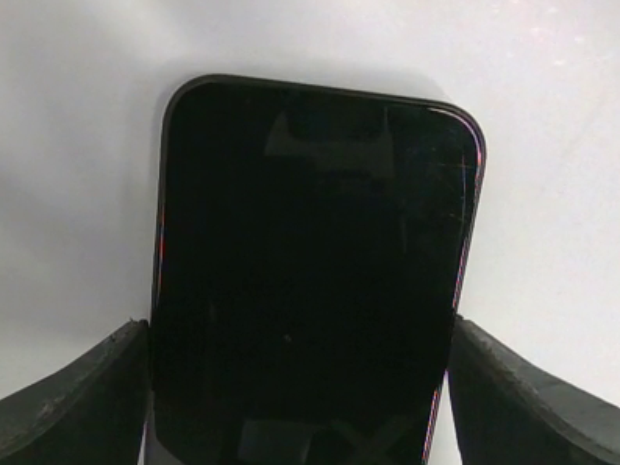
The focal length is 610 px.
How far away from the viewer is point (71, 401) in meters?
0.092

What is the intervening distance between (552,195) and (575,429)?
0.241 ft

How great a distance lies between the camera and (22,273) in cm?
14.4

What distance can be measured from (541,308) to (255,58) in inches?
3.57

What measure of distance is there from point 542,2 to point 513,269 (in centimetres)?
6.0

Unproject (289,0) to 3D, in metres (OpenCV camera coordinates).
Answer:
(-0.004, -0.049, 0.129)

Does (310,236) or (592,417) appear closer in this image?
(592,417)

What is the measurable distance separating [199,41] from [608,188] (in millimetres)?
99

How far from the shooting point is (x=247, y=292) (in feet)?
0.461

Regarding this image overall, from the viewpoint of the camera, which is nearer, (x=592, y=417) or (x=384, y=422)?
(x=592, y=417)

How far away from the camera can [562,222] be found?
143 mm

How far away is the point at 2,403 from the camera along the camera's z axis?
0.300 ft

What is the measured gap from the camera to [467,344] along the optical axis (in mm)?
130

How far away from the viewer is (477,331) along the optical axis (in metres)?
0.133

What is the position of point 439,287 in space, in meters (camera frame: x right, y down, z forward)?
(0.030, 0.013, 0.141)

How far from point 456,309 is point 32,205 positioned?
0.103 metres

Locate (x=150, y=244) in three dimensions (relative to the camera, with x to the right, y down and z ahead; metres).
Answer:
(-0.038, 0.003, 0.143)

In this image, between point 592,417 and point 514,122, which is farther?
point 514,122

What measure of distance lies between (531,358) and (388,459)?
1.76 inches

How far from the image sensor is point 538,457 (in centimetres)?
8.9

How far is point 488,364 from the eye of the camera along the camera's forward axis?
0.115m
